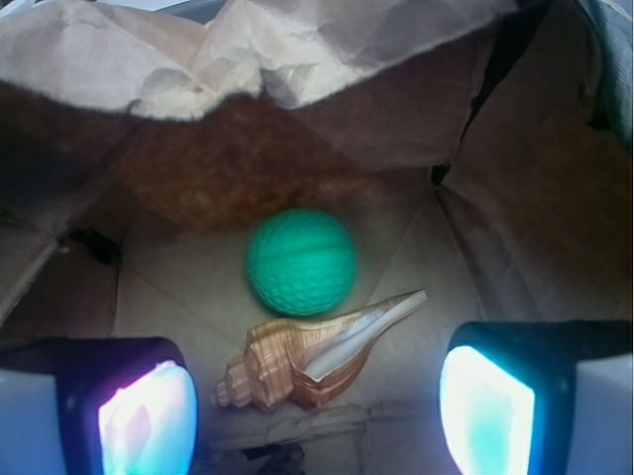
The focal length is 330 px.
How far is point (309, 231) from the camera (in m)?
0.113
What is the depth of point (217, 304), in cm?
14.0
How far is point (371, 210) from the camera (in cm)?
15.3
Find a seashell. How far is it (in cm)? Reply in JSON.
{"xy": [317, 359], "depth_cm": 10.5}
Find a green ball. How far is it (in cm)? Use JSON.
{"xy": [302, 261], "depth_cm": 10.8}
